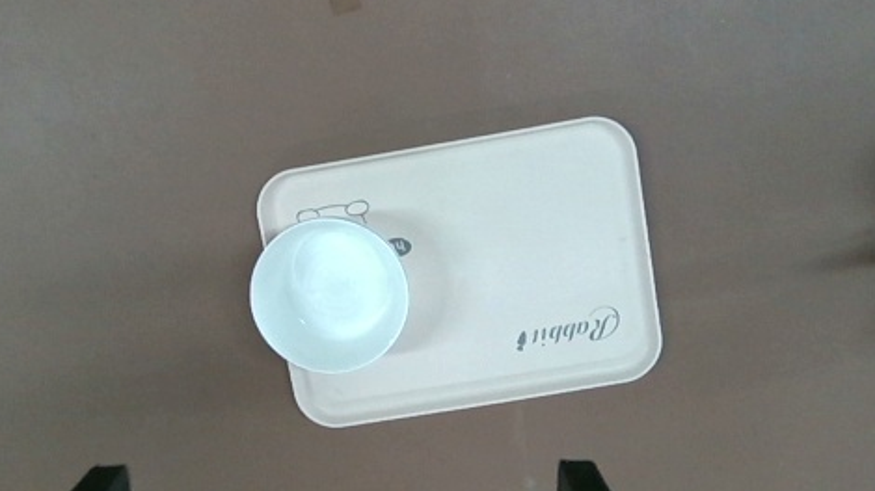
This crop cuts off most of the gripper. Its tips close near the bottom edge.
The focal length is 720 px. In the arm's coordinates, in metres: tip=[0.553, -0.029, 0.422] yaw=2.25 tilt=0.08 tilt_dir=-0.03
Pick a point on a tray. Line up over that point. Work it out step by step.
Tray: at (537, 252)
Spot straight below the gripper: (407, 202)
Offset right in the picture ≈ 0.105 m
Offset up in the picture ≈ -0.041 m
Picture right, in the arm's axes = (cos(yaw), sin(yaw)) = (cos(2.25), sin(2.25)) = (-0.628, 0.778)
Picture up, in the arm's axes = (-sin(yaw), cos(yaw)) = (-0.778, -0.628)
Move = offset right · picture right + offset up · picture up = 0.105 · (-0.628, 0.778) + (-0.041) · (-0.778, -0.628) = (-0.034, 0.107) m
Goal = tip + move = (0.553, -0.029) + (-0.034, 0.107) = (0.519, 0.078) m
Distance to move = √((-0.034)² + 0.107²) = 0.112 m
Lined up before the move (within 0.02 m)? 0.112 ≥ 0.02, so no
